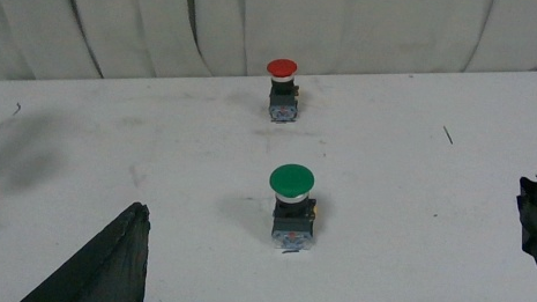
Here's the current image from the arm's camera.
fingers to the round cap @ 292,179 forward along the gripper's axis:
23.3 centimeters
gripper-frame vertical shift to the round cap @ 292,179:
18.7 centimeters down
